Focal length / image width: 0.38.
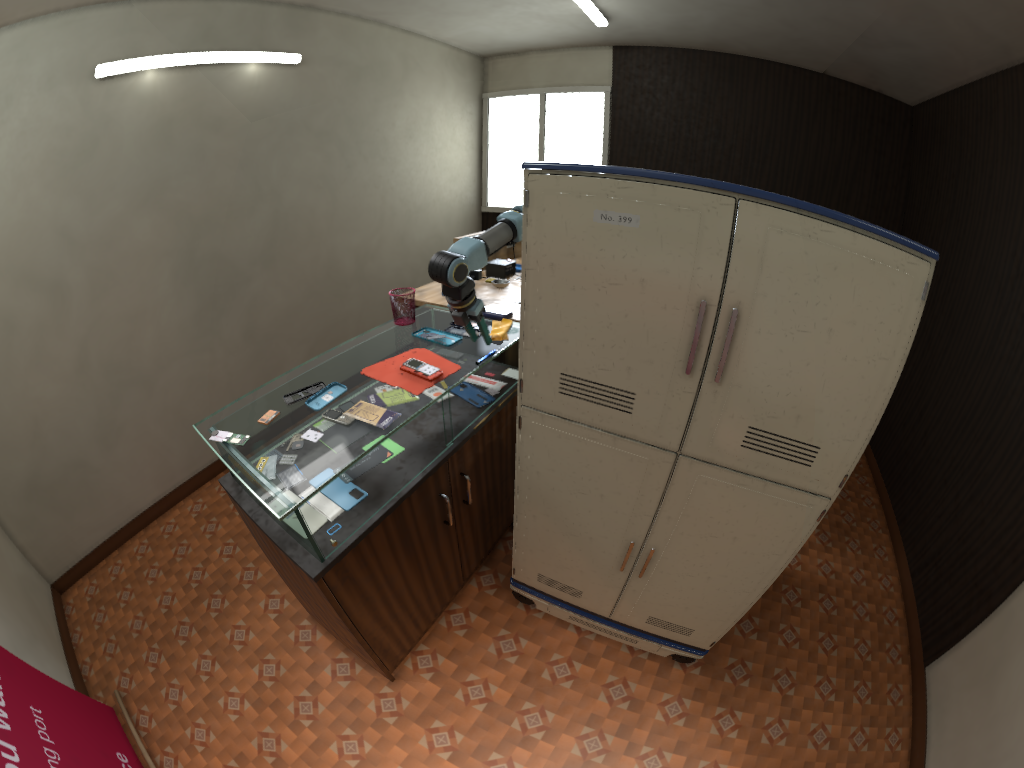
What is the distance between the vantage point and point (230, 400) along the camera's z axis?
1.84 meters

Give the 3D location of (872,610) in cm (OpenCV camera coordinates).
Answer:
(172.5, 108.4, 103.3)

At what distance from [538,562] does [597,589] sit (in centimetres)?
20.6

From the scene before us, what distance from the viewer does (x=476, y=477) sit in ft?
3.94

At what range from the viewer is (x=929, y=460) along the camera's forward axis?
1.19 meters

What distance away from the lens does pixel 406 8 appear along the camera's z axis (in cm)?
158.0

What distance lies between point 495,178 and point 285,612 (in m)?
3.67

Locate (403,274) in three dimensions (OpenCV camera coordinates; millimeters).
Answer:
(-859, -866, 2895)

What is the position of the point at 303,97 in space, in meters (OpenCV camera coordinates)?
(-1.226, -1.685, 1.598)

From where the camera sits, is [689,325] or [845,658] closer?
[689,325]

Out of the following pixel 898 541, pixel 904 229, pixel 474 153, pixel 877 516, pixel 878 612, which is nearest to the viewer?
pixel 878 612

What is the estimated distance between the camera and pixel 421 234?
293.1 centimetres

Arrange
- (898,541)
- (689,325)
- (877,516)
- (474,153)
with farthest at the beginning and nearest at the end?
(474,153) > (877,516) > (898,541) > (689,325)

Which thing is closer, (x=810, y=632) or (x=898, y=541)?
(x=810, y=632)

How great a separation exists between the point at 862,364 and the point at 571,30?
3042 mm

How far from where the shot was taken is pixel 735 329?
0.57 m

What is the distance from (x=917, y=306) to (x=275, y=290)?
2.63 metres

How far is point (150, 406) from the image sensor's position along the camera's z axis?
54.11 inches

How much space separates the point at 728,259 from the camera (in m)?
0.53

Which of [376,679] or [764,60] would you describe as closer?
[376,679]

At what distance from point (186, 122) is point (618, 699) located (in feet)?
10.06

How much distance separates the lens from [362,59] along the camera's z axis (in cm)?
179.3

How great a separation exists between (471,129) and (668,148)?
1754 mm
